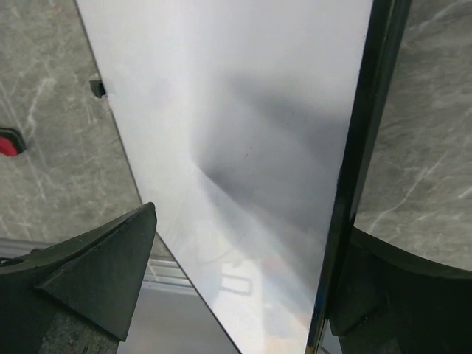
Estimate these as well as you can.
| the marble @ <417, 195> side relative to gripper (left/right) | Right. |
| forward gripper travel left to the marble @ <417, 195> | 9.9 cm. |
